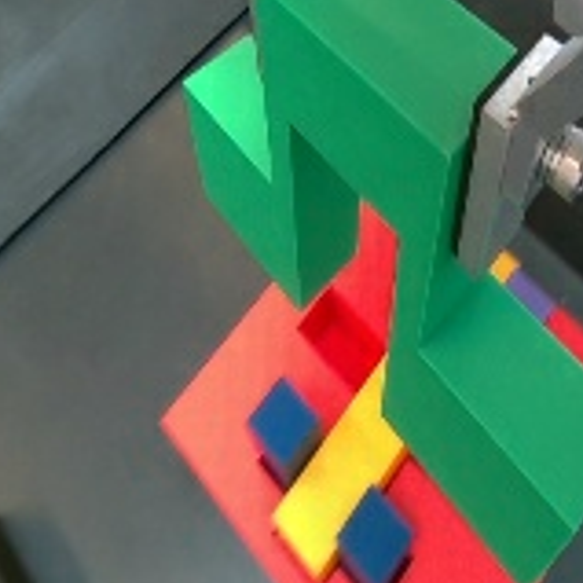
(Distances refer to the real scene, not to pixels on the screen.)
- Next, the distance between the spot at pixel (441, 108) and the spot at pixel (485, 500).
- 3.6 in
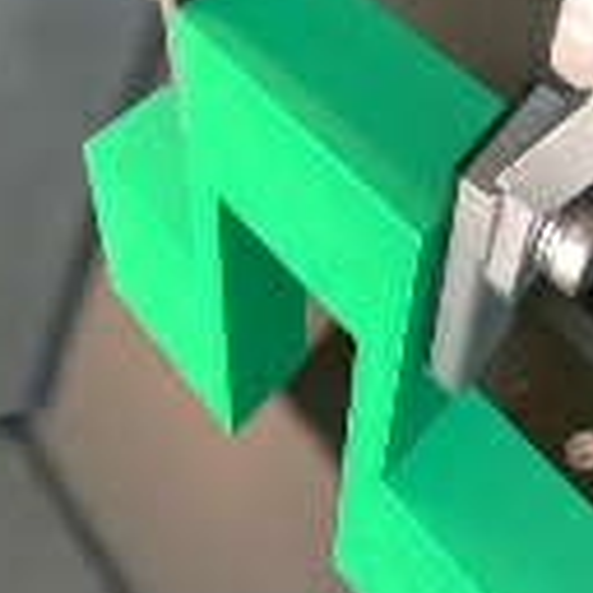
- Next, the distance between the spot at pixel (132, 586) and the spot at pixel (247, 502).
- 3.5 in
